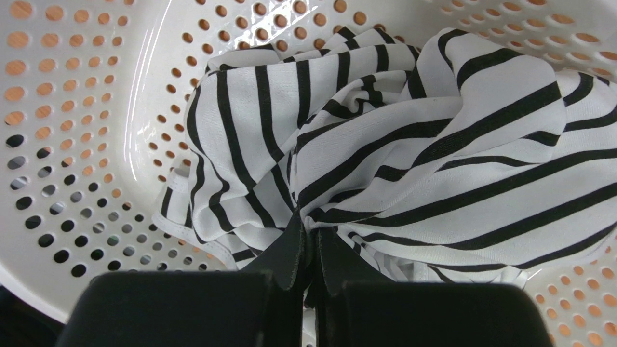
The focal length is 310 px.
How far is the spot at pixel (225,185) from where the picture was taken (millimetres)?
About 173 mm

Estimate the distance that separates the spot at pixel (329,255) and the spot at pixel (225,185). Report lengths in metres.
About 0.100 m

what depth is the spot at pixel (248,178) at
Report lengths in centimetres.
About 16.7 cm

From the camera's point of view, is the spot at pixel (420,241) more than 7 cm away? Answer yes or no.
Yes

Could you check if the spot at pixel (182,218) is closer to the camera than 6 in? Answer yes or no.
No

